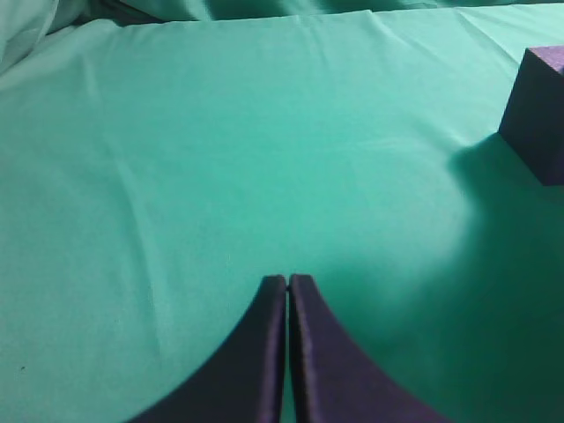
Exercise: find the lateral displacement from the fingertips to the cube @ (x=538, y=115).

0.182 metres to the right

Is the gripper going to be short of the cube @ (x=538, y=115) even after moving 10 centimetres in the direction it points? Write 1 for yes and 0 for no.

1

